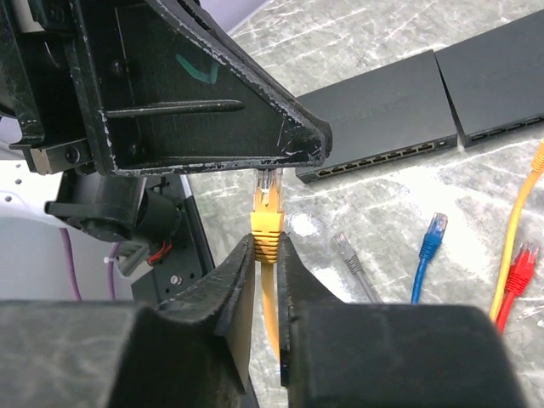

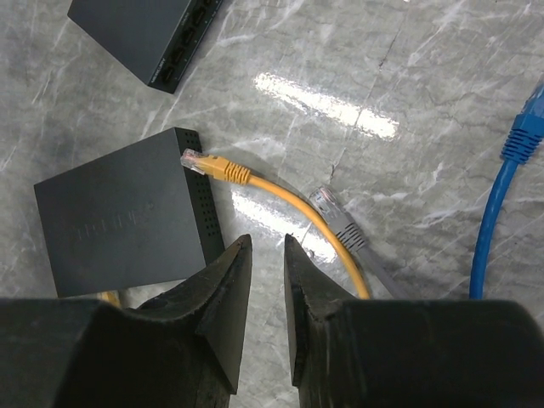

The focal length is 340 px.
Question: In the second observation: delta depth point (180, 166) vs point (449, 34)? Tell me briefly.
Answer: About 4.4 centimetres further away.

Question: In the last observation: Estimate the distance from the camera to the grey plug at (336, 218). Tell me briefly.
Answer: The grey plug at (336, 218) sits about 20.3 centimetres away.

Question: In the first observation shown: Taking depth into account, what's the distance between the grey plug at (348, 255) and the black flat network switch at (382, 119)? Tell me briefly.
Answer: About 13.9 centimetres apart.

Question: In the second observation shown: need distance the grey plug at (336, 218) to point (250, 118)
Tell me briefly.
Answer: approx 8.6 centimetres

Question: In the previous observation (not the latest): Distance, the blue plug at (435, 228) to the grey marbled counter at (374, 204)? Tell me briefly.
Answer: About 6.2 centimetres.

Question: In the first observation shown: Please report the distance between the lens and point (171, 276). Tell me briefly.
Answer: I'd say 40.8 centimetres.

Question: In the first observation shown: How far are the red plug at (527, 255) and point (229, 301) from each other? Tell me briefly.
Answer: The distance is about 27.8 centimetres.

